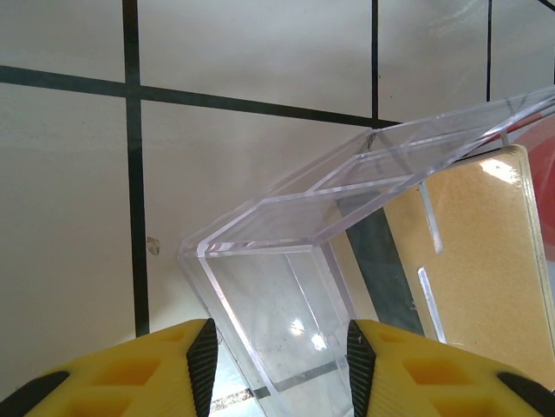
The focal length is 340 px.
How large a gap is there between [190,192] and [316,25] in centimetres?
8.1

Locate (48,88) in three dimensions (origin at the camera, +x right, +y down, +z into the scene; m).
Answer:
(-0.057, -0.031, 0.085)

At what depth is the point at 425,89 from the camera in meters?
0.169

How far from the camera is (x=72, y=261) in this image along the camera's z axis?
90 millimetres

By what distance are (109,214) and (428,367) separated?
3.42 inches

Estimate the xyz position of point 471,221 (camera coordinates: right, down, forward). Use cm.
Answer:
(5.5, 0.3, 9.6)

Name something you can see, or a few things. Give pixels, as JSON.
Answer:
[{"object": "clear tray", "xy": [287, 204]}]

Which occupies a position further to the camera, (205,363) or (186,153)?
(186,153)

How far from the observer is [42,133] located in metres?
0.085

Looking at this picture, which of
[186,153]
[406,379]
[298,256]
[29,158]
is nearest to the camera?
[406,379]

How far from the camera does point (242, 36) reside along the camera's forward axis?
114 mm

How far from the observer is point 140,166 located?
0.323 ft

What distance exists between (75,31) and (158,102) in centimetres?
2.6

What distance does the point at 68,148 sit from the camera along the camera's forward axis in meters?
0.088

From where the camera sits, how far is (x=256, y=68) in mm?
117

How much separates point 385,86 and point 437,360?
0.121m

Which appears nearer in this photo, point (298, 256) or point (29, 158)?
point (29, 158)

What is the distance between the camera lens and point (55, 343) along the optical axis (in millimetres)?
89
